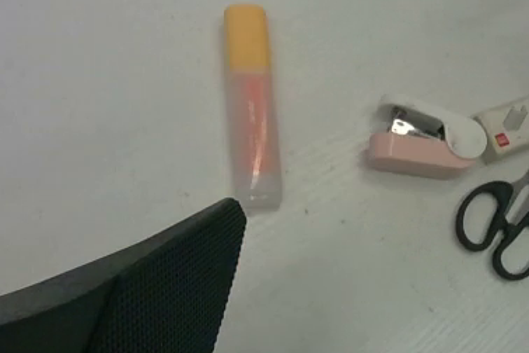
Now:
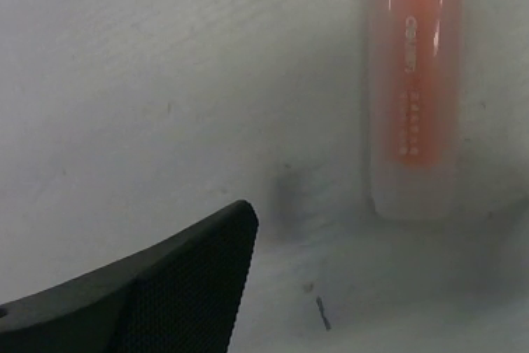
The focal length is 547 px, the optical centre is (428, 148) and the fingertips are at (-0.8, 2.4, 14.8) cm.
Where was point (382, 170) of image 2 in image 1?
[242, 180]
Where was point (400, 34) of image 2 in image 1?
[246, 109]
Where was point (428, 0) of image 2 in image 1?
[258, 97]
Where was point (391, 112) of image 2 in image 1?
[245, 147]
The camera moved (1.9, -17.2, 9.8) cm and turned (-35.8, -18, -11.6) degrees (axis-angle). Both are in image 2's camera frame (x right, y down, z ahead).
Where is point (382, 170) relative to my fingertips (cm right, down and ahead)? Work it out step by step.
In image 1: (242, 180)
Lens distortion: small
Corrected for the turn = (242, 180) rotated by (35.8, 18, 11.6) degrees = (444, -219)
Shift in y = -219 − 170 = -389 px
Pixels from centre = -219 − 148 = -367 px
Depth = (focal length × move down − pixels from centre × move ahead) ÷ shift = (547 × (-17.2) − (-367) × 9.8) ÷ (-389) = (-9408.4 − (-3596.6)) ÷ (-389) = -5811.8 ÷ (-389) = 14.9 cm
Right of the camera = (x − centre x) × depth ÷ focal length = (382 − 428) × 14.9 ÷ 547 = -1.3 cm
Down from the camera = (y − centre y) × depth ÷ focal length = (170 − 148) × 14.9 ÷ 547 = 0.6 cm
Offset = (right, down, depth) − fingertips = (-1.3, 0.6, 14.9) − (-0.8, 2.4, 14.8) = (-0.5, -1.8, 0.1) cm
Would closing now pinch that exact spot? maybe
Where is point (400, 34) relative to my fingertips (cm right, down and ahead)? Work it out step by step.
In image 1: (246, 109)
Lens distortion: small
Corrected for the turn = (246, 109) rotated by (35.8, 18, 11.6) degrees = (458, -325)
Shift in y = -325 − 34 = -359 px
Pixels from centre = -325 − 148 = -473 px
Depth = (focal length × move down − pixels from centre × move ahead) ÷ shift = (547 × (-17.2) − (-473) × 9.8) ÷ (-359) = (-9408.4 − (-4635.4)) ÷ (-359) = -4773 ÷ (-359) = 13.3 cm
Right of the camera = (x − centre x) × depth ÷ focal length = (400 − 428) × 13.3 ÷ 547 = -0.7 cm
Down from the camera = (y − centre y) × depth ÷ focal length = (34 − 148) × 13.3 ÷ 547 = -2.8 cm
Offset = (right, down, depth) − fingertips = (-0.7, -2.8, 13.3) − (-0.8, 2.4, 14.8) = (0.1, -5.2, -1.5) cm
Would closing now pinch that exact spot? no
